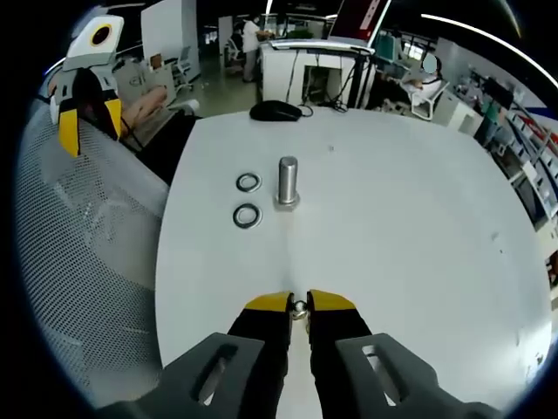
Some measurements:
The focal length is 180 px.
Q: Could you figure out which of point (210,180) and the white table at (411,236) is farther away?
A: point (210,180)
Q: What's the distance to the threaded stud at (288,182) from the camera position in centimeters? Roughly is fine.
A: 19 centimeters
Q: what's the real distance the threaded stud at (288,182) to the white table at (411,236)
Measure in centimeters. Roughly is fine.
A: 18 centimeters
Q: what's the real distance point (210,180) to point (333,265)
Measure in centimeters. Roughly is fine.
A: 21 centimeters
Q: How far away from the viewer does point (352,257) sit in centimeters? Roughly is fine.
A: 19 centimeters
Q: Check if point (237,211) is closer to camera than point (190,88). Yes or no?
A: yes
